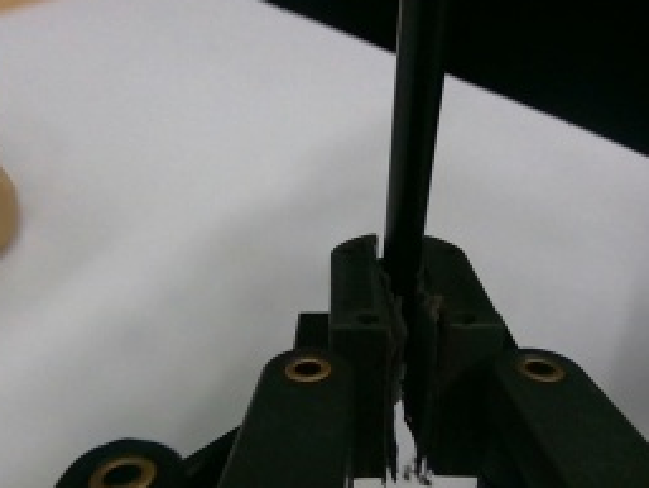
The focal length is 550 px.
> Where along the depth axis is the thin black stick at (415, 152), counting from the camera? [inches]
Its depth is about 3.3 inches.
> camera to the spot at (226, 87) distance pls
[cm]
The depth is 36.9 centimeters.
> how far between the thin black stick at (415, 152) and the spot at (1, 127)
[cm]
The distance is about 29.0 centimeters.
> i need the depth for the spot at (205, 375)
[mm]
The spot at (205, 375) sits about 210 millimeters away.
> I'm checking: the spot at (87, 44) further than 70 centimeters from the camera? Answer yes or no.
No.
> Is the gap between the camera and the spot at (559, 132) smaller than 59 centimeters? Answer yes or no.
Yes.
